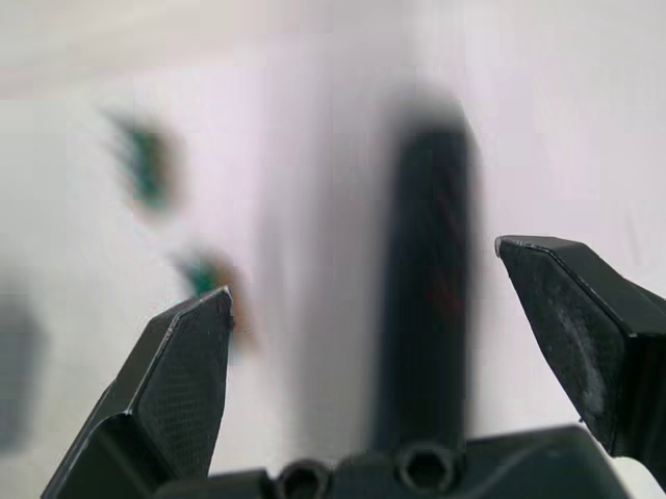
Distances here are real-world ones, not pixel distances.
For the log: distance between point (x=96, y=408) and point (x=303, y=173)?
Best guess: 0.158 metres.

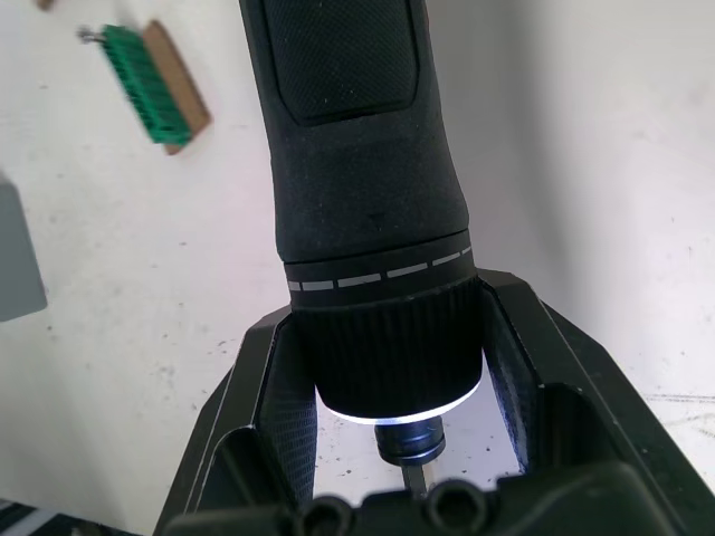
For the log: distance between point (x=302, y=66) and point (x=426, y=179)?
Best guess: 0.029 metres.

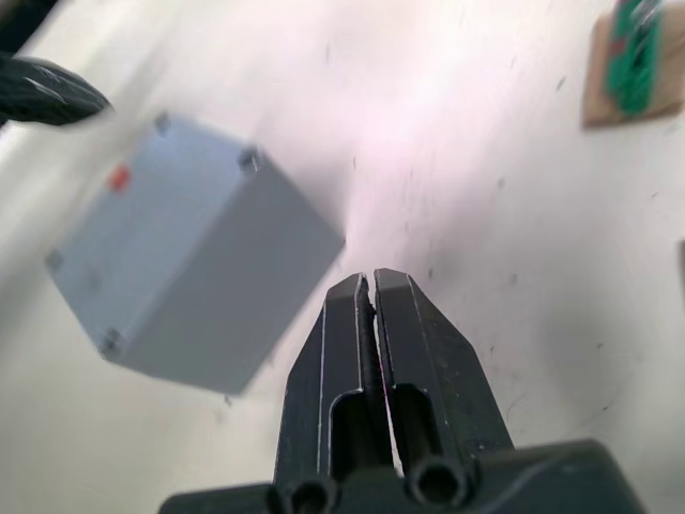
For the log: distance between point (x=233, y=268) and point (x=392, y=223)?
Best guess: 0.061 metres.

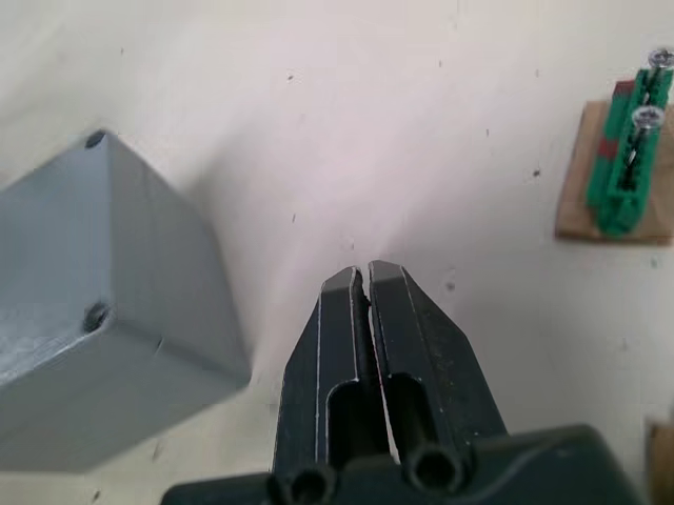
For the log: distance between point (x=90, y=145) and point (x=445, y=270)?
Best guess: 0.112 metres.

